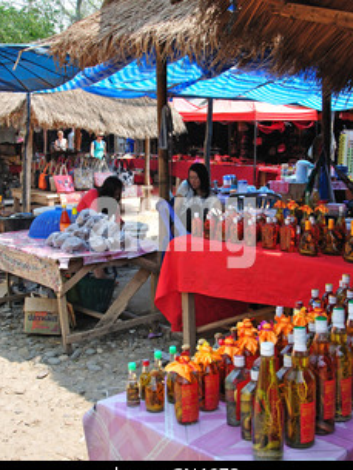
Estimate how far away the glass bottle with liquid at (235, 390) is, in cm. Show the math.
Edges: (242, 354), (227, 424)
Physical size ≈ 27.0 cm
Apparent size = √((242 - 227)² + (424 - 354)²) = 72 px
Focal length ≈ 540 px
Depth = focal length · physical size / apparent size = 540 · 27.0 / 72 = 202.5 cm
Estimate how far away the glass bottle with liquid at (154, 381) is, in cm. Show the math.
Edges: (155, 350), (155, 412)
Physical size ≈ 25.1 cm
Apparent size = 412 - 350 = 62 px
Depth = focal length · physical size / apparent size = 540 · 25.1 / 62 = 218.6 cm
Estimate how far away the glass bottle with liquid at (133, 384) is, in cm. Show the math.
Edges: (131, 361), (133, 406)
Physical size ≈ 18.8 cm
Apparent size = √((133 - 131)² + (406 - 361)²) = 45 px
Depth = focal length · physical size / apparent size = 540 · 18.8 / 45 = 225.6 cm
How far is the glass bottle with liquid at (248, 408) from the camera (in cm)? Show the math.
Edges: (252, 368), (244, 440)
Physical size ≈ 25.8 cm
Apparent size = √((252 - 244)² + (440 - 368)²) = 72 px
Depth = focal length · physical size / apparent size = 540 · 25.8 / 72 = 193.5 cm
